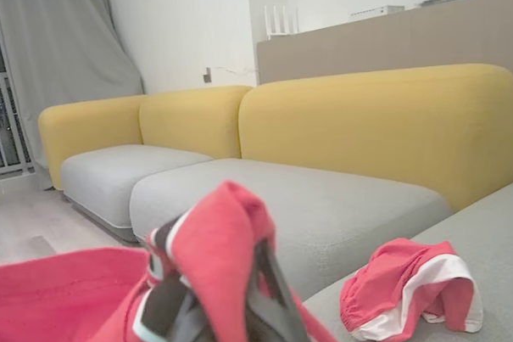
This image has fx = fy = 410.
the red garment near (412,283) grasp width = 11.9 cm
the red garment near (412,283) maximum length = 16.8 cm
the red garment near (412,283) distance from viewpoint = 53.0 cm
